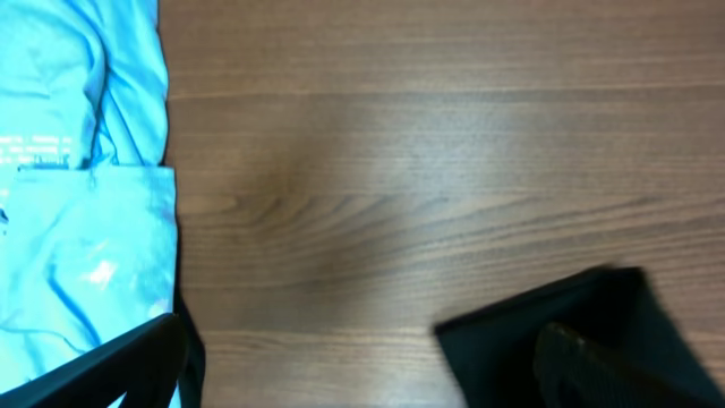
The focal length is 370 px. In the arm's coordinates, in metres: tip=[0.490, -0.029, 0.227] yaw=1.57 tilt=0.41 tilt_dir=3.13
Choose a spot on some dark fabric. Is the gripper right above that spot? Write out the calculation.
Dark fabric: pixel (600, 300)
Spot straight below the gripper: (361, 230)
Offset right in the image ≈ 0.217 m
Offset up in the image ≈ -0.061 m
Image right, in the arm's axes = (cos(yaw), sin(yaw)) = (cos(1.57), sin(1.57)) = (0.001, 1.000)
Image up, in the arm's axes = (-sin(yaw), cos(yaw)) = (-1.000, 0.001)
Move = offset right × image right + offset up × image up = 0.217 × (0.001, 1.000) + (-0.061) × (-1.000, 0.001) = (0.061, 0.217) m
Target = tip + move = (0.490, -0.029) + (0.061, 0.217) = (0.551, 0.188) m
Distance to move = √(0.061² + 0.217²) = 0.225 m
Lined up (within 0.02 m)? 0.225 ≥ 0.02, so no
